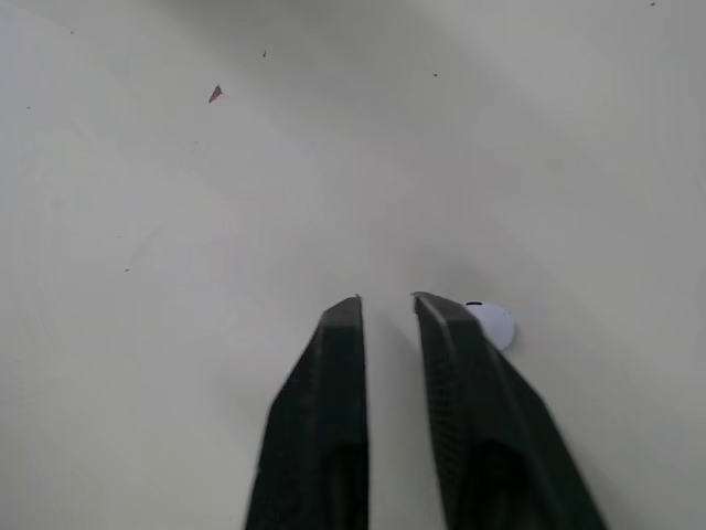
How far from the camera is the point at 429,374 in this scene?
0.08m

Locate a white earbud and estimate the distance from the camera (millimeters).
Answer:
(493, 324), 115 millimeters

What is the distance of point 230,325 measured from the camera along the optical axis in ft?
0.39

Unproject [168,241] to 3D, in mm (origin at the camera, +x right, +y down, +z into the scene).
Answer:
(-55, -8, 129)

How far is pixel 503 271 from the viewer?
119mm

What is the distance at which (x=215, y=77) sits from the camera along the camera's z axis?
0.474 feet

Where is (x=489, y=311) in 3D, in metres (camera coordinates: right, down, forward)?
(0.037, 0.011, 0.116)

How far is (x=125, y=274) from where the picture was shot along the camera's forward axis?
128 mm

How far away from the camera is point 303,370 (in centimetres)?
7.1

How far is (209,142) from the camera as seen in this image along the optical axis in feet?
0.45

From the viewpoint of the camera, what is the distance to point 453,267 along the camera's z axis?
11.9cm
